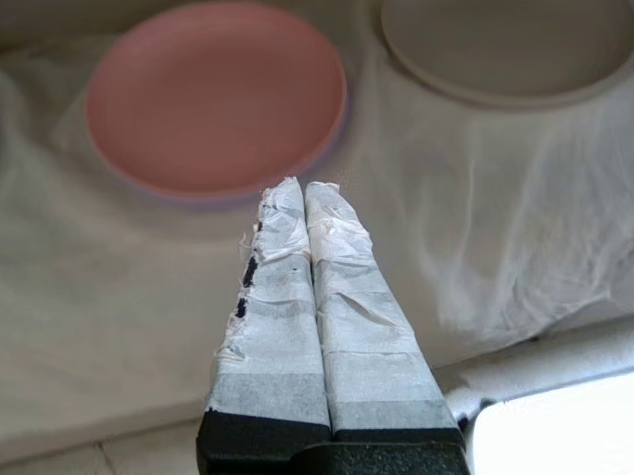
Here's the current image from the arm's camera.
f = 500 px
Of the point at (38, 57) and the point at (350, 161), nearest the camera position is the point at (350, 161).
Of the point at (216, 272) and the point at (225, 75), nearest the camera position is the point at (216, 272).
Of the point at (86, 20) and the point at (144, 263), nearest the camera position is the point at (144, 263).
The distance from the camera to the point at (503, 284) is 45.9 centimeters.
